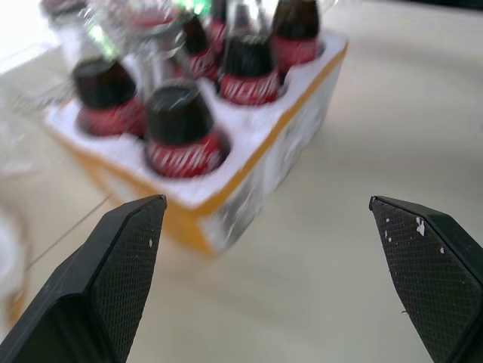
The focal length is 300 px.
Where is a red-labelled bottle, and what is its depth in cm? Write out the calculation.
Position in the image: (249, 81)
Edge pixels: (224, 52), (274, 52)
Size in pixels = 274 - 224 = 50 px
True size ≈ 4.1 cm
Distance from the camera = focal length · true size / size in pixels = 300 · 4.1 / 50 = 24.6 cm
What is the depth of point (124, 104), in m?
0.231
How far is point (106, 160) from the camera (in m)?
0.229
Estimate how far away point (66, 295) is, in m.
0.055
